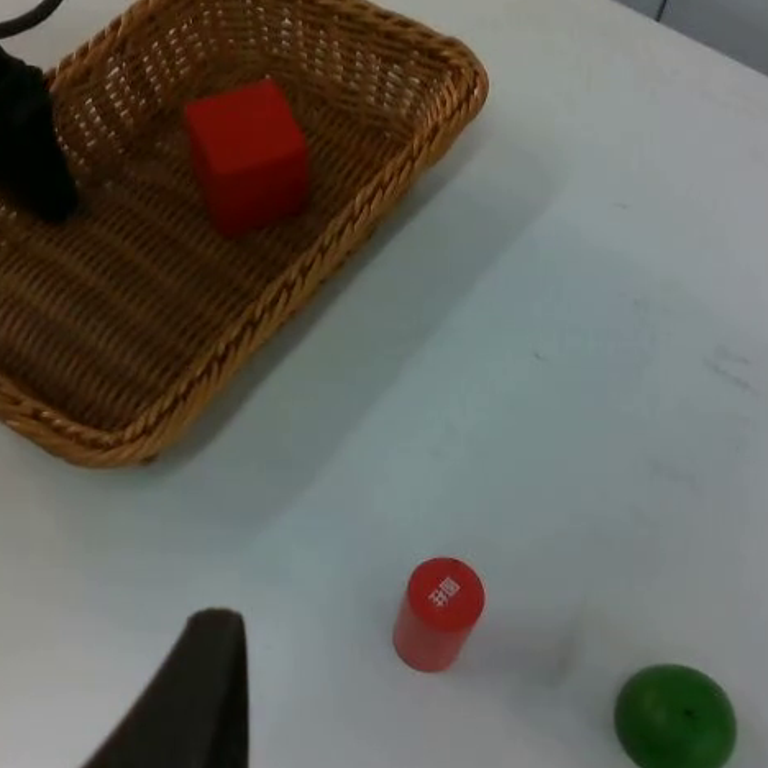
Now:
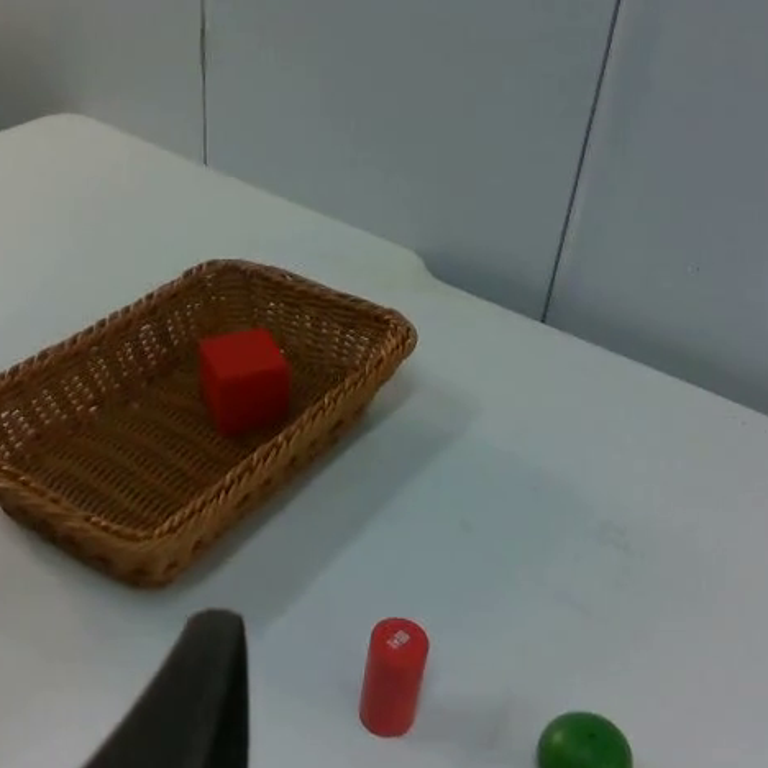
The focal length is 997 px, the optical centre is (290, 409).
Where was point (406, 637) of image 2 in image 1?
[454, 587]
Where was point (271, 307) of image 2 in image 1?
[286, 26]
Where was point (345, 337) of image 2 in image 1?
[387, 75]
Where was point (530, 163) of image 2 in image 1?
out of view
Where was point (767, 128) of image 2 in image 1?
out of view
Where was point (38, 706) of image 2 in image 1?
[4, 632]
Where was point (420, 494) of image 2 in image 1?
[482, 313]
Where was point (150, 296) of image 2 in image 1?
[116, 24]
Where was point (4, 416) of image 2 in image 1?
out of view
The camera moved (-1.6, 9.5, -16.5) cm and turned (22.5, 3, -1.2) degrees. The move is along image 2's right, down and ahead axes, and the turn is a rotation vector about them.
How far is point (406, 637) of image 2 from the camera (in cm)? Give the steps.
Same point in image 1: (454, 587)
Lens distortion: small
Corrected for the turn = (454, 587) rotated by (-22.5, -3, 1.2) degrees = (414, 1047)
Shift in y = 1047 - 637 = 410 px
Pixels from centre = 1047 - 409 = 638 px
Depth = (focal length × move down - pixels from centre × move ahead) / shift = (997 × 9.5 - 638 × (-16.5)) / 410 = (9471.5 - (-10527)) / 410 = 19998.5 / 410 = 48.8 cm
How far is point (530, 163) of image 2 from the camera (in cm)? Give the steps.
Same point in image 1: out of view, so can't triangulate
Depth by eye ≈ 81.0 cm
